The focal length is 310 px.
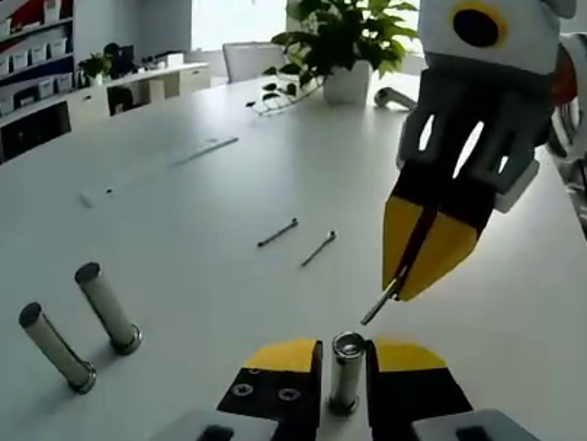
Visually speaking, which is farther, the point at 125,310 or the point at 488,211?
the point at 125,310

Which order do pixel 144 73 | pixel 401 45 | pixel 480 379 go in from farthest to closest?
pixel 144 73
pixel 401 45
pixel 480 379

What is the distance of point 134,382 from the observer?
0.521 ft

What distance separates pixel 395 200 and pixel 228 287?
5.81 inches

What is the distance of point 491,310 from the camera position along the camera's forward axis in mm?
194

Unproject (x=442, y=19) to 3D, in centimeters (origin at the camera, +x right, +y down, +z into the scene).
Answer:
(6.6, -9.3, 10.8)

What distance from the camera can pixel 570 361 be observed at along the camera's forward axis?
137 millimetres

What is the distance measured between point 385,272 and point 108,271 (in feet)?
0.80

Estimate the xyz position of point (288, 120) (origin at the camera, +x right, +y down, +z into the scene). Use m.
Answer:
(-0.014, -0.218, 0.650)

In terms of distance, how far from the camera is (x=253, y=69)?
1.54 m

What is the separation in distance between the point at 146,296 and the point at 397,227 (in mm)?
197

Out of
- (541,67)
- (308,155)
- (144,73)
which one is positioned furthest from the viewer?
(144,73)

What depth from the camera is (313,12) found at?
26.77 inches

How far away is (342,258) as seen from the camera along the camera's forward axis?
0.26 metres

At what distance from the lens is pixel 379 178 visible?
1.282ft

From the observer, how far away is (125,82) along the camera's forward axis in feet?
7.99

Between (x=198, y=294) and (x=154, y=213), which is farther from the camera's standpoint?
(x=154, y=213)

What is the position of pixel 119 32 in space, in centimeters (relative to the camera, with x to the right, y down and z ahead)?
(-295.5, -291.7, 371.9)

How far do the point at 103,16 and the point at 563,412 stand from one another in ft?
18.54

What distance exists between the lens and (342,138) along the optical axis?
20.96 inches

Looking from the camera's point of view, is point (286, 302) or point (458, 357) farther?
point (286, 302)

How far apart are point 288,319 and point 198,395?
0.08 meters

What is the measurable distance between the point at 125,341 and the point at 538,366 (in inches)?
11.08
